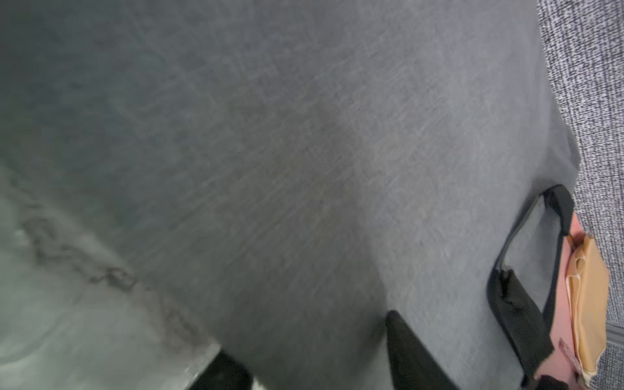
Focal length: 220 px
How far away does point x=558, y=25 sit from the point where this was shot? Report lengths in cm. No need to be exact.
27 cm
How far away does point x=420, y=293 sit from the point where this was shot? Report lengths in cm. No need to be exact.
12 cm
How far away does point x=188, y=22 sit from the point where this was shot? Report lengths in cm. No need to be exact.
6 cm
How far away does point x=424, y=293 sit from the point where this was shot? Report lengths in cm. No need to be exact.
12 cm
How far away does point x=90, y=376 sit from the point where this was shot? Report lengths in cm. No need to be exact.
6 cm
